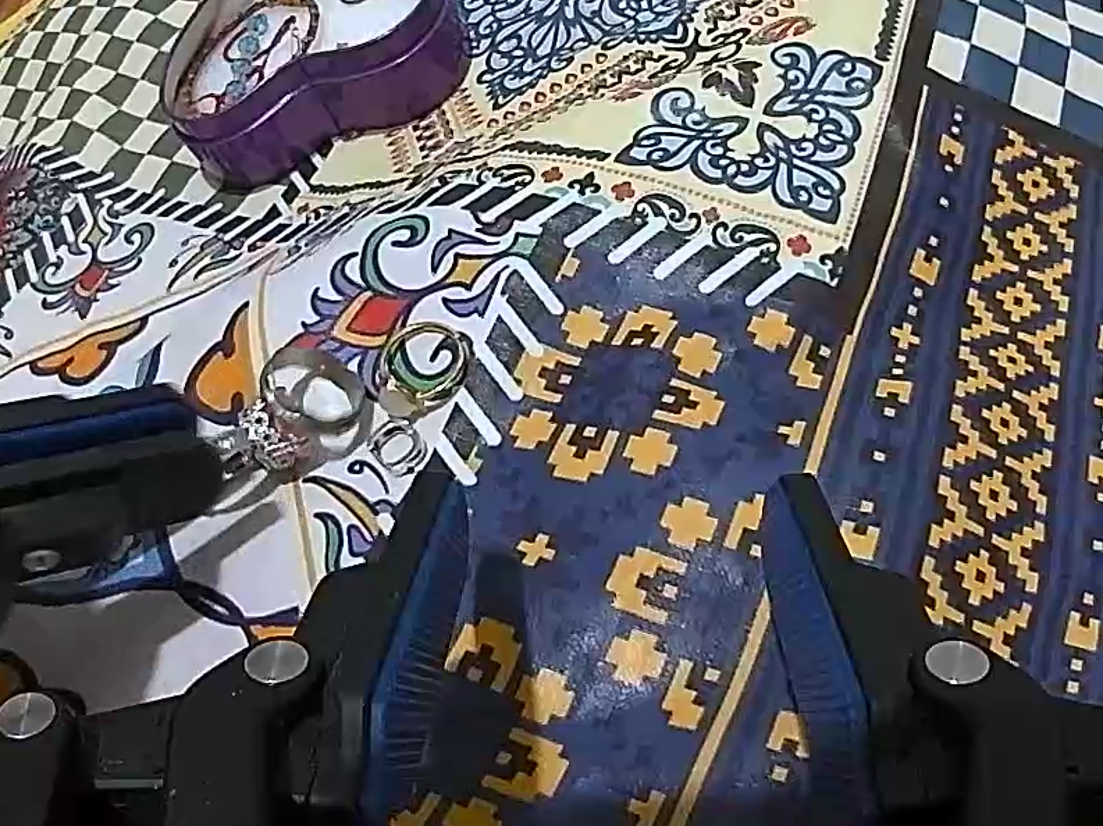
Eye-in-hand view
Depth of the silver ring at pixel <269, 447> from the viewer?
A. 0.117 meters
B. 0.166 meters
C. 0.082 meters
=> B
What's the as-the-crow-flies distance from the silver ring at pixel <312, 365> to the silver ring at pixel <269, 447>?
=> 0.021 meters.
